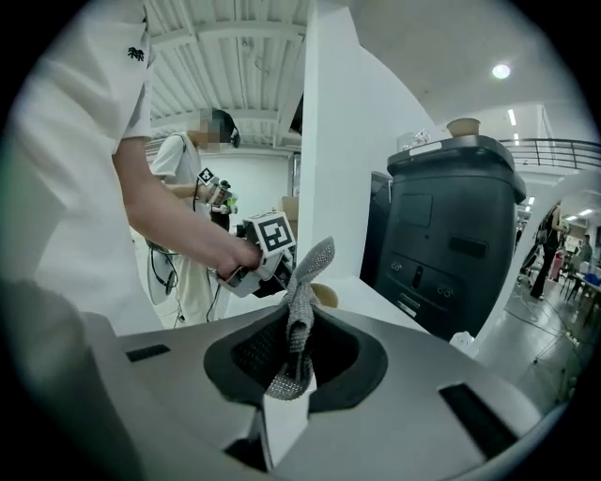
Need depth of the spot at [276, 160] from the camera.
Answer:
3248 mm.
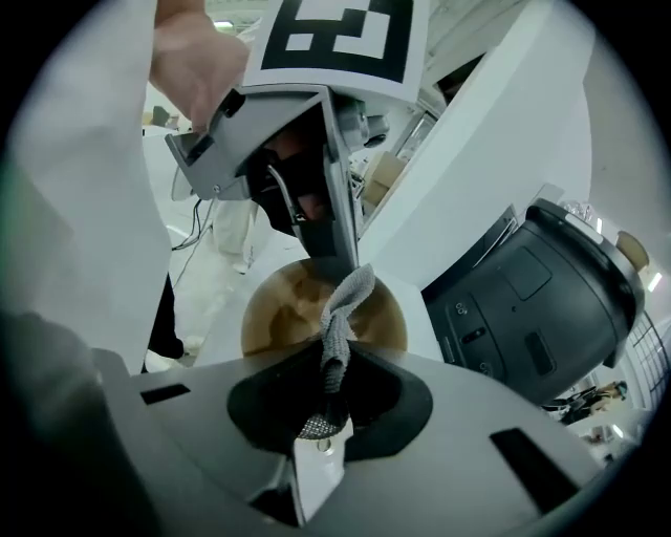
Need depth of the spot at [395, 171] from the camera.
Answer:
1191 mm.
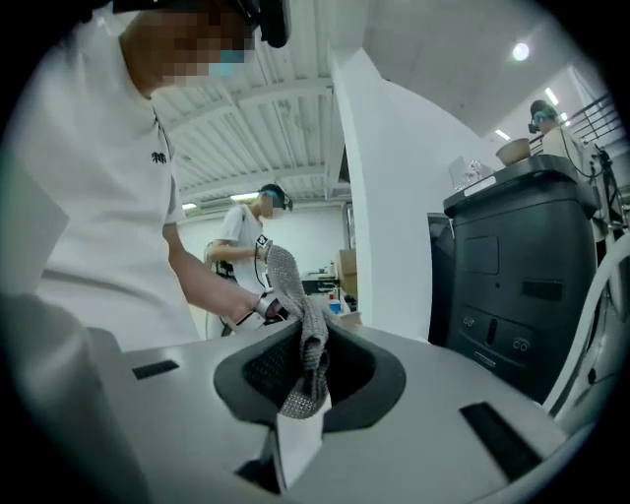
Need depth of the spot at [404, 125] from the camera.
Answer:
488 mm.
